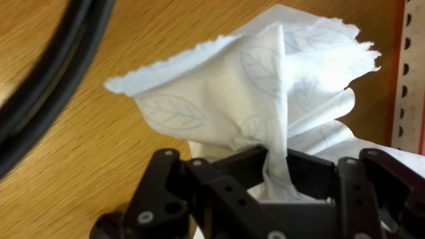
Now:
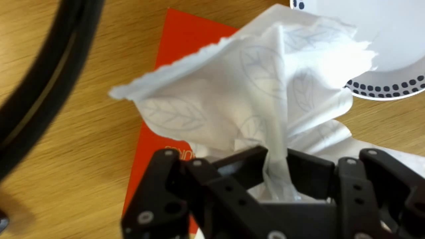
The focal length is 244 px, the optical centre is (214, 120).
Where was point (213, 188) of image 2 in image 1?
on the gripper
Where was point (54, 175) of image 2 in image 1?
hidden
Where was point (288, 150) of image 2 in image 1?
moved
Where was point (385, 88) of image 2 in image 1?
out of view
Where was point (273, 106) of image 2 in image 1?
moved
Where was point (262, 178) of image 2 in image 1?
moved
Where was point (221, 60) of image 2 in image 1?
moved
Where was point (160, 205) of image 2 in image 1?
on the gripper
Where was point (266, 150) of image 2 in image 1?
moved
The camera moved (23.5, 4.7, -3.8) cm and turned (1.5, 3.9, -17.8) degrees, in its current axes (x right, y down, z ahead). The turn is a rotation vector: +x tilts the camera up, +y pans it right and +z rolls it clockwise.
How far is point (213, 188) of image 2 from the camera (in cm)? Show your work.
In image 1: it moves with the camera, so can't triangulate
Depth by eye ≈ 9.1 cm
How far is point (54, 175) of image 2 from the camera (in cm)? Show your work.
In image 1: hidden, so can't triangulate
Depth by eye ≈ 30.5 cm
